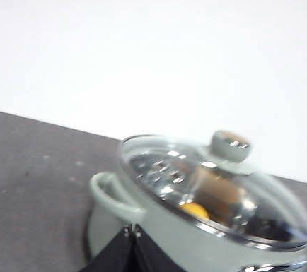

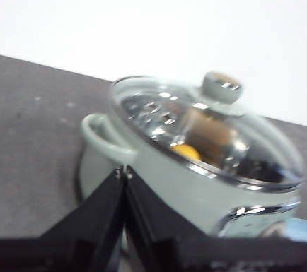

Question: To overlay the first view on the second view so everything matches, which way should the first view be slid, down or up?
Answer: Up.

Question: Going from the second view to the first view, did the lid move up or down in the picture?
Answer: Down.

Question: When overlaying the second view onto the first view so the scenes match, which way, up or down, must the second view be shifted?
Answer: Down.

